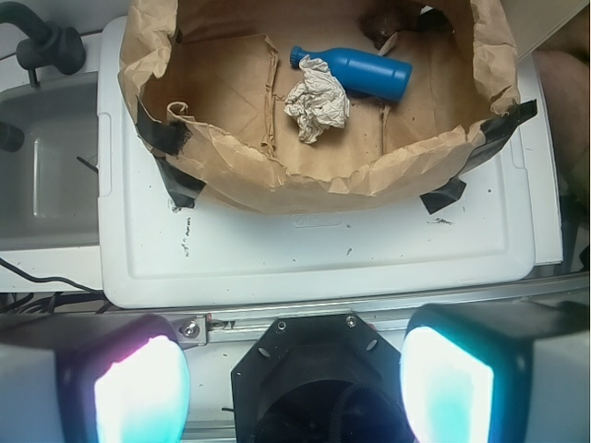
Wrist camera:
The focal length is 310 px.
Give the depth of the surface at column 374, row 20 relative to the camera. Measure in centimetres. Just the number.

27.0

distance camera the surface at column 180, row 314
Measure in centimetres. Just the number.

28.2

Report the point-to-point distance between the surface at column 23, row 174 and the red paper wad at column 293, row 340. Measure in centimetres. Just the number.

Not in the image.

